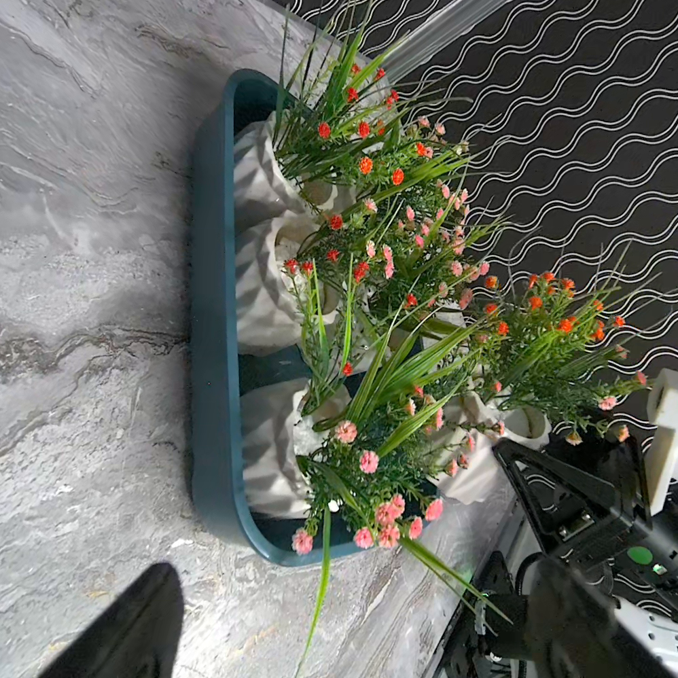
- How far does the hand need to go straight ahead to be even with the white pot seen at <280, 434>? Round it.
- 17 cm
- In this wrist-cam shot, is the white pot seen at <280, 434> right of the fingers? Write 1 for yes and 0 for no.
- 0
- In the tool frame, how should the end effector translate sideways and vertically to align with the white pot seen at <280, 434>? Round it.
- 5 cm left, then 9 cm down
